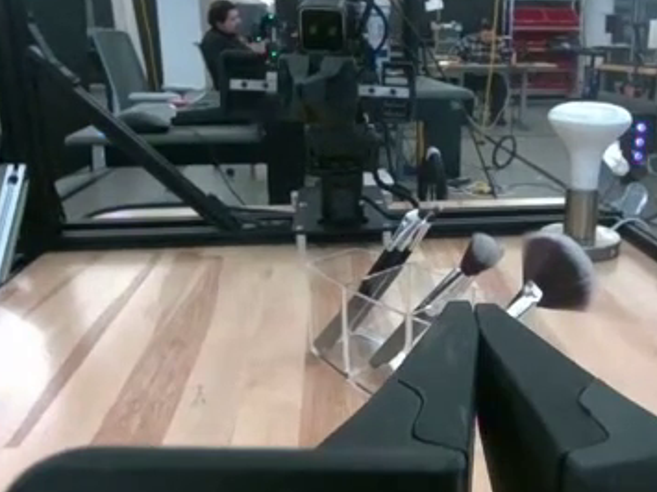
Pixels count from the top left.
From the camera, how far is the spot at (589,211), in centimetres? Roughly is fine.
67
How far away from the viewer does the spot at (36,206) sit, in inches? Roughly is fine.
29
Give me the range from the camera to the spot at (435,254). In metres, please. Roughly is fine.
0.71
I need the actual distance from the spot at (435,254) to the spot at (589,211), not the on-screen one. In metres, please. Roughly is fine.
0.19
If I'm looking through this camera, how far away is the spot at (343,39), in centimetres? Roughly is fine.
56
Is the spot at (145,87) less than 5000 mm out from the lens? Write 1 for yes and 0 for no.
1
